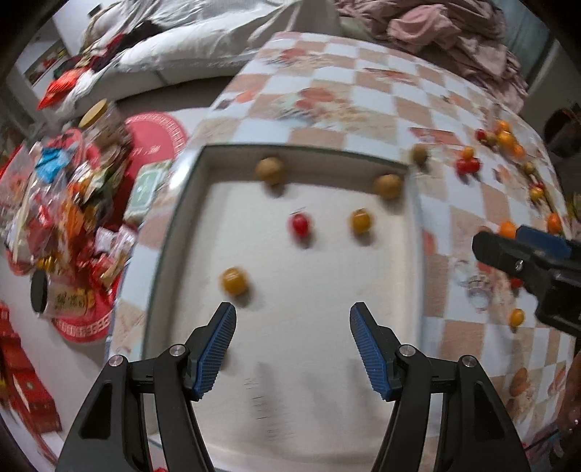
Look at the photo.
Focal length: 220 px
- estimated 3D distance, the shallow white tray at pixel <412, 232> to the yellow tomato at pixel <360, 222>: 0.049 meters
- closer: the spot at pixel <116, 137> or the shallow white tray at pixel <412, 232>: the shallow white tray at pixel <412, 232>
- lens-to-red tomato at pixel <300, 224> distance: 0.181 meters
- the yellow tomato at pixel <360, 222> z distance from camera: 0.181 meters
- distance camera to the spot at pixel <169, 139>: 0.503 meters
